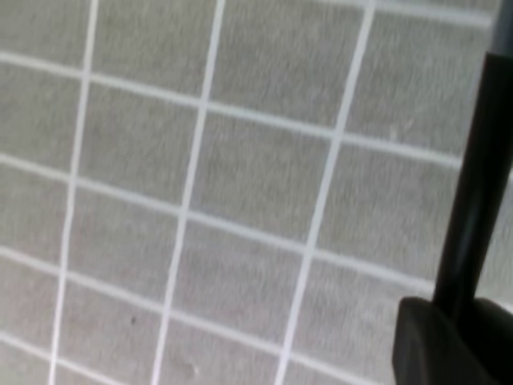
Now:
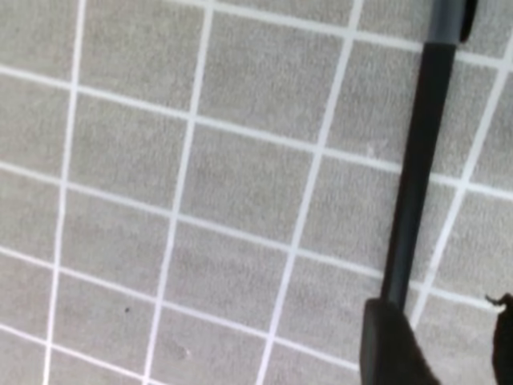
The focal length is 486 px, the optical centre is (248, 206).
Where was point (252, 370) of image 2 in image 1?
out of view
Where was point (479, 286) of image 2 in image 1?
out of view
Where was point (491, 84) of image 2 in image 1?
out of view
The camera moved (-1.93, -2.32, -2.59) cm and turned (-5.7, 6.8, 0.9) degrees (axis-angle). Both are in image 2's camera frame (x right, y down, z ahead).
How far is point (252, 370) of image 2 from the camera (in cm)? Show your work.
Match in image 1: out of view, so can't triangulate
Estimated depth ≈ 25.0 cm
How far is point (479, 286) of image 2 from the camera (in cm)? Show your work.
Match in image 1: out of view, so can't triangulate
Estimated depth ≈ 21.9 cm
